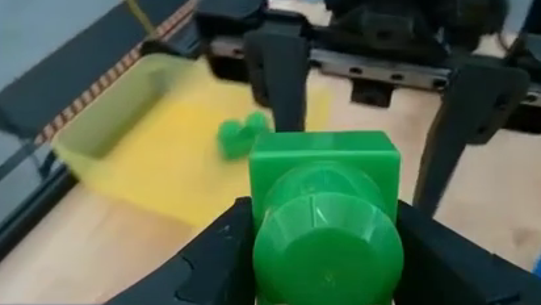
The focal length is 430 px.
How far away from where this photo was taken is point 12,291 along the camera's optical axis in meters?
0.395

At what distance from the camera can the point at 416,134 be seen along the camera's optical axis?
0.509 meters

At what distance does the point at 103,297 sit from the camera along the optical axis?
1.264 feet

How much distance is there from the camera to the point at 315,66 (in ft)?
0.702

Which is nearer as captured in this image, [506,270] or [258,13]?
[506,270]

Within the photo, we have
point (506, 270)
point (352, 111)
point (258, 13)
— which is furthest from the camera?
point (352, 111)

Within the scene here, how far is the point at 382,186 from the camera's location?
0.095 m

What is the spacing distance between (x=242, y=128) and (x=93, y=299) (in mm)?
227

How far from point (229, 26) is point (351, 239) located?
15.1cm

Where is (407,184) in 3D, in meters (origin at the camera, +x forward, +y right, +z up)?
(0.455, 0.148, -0.035)

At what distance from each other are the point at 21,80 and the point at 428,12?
2.467 m

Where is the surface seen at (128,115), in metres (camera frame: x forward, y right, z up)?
(0.529, -0.176, 0.046)

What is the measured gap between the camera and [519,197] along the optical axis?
0.432 meters

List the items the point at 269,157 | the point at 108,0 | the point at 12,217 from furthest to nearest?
the point at 108,0, the point at 12,217, the point at 269,157

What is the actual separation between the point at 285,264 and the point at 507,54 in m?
0.154

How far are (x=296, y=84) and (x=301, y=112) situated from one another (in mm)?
13

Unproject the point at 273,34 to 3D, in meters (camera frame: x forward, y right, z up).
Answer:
(0.192, 0.002, 0.053)

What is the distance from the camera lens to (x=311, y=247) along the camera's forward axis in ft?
0.252

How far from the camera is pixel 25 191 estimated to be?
65.29 inches

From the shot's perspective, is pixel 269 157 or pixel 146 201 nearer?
pixel 269 157

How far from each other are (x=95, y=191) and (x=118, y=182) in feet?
0.203

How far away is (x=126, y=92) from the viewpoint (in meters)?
0.525

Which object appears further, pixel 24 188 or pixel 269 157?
pixel 24 188
